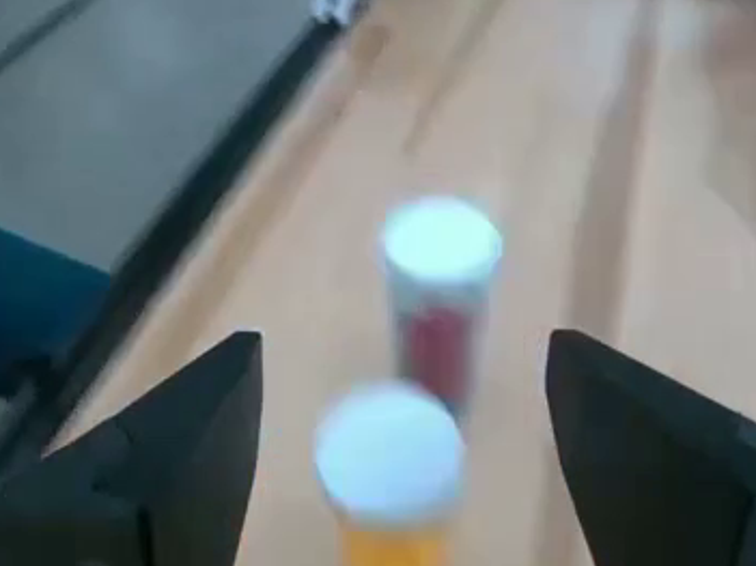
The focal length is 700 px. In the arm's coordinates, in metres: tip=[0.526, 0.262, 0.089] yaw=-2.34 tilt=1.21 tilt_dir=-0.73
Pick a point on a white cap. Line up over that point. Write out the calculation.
White cap: pixel (390, 446)
Where the gripper would land: (392, 432)
Offset right in the image ≈ -0.001 m
Offset up in the image ≈ -0.002 m
Image right, in the arm's axes = (cos(yaw), sin(yaw)) = (cos(-2.34), sin(-2.34)) = (-0.696, -0.718)
Image up, in the arm's axes = (-sin(yaw), cos(yaw)) = (0.718, -0.696)
Move = offset right * image right + offset up * image up = -0.001 * (-0.696, -0.718) + (-0.002) * (0.718, -0.696) = (-0.001, 0.002) m
Goal = tip + move = (0.526, 0.262) + (-0.001, 0.002) = (0.525, 0.264) m
Length of the move = sqrt((-0.001)^2 + 0.002^2) = 0.002 m
Lined up before moving (within 0.02 m)? 0.002 < 0.02, so yes
